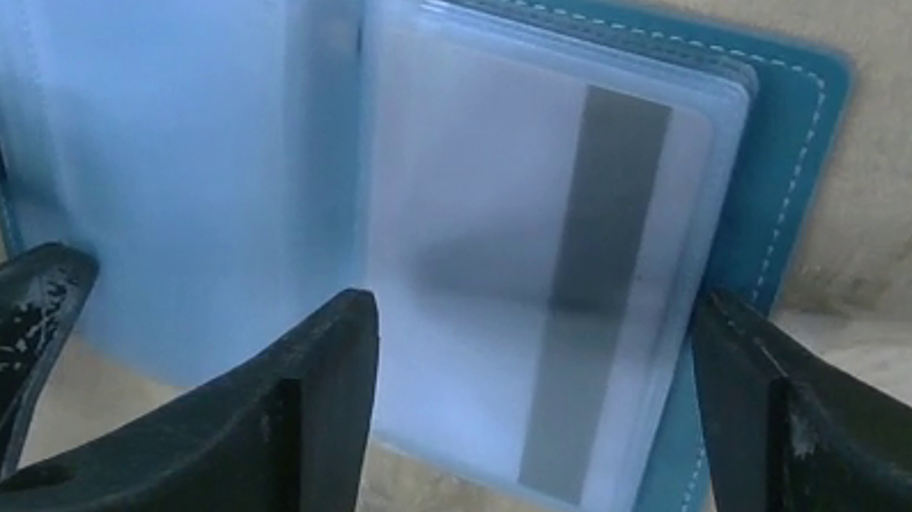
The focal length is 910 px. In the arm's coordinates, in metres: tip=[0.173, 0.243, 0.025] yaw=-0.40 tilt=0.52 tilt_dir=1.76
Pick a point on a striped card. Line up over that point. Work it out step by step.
Striped card: at (584, 260)
Going straight down, the gripper lands at: (543, 295)
Gap right in the image ≈ 0.007 m
Gap up in the image ≈ 0.007 m
Image right, in the arm's axes = (cos(yaw), sin(yaw)) = (cos(-0.40), sin(-0.40)) = (0.921, -0.389)
Image up, in the arm's axes = (-sin(yaw), cos(yaw)) = (0.389, 0.921)
Move = gap right · image right + gap up · image up = 0.007 · (0.921, -0.389) + 0.007 · (0.389, 0.921) = (0.009, 0.004) m
Goal = tip + move = (0.173, 0.243) + (0.009, 0.004) = (0.182, 0.247) m
Length of the move = √(0.009² + 0.004²) = 0.010 m
Already lined up (within 0.02 m)? 0.010 < 0.02, so yes
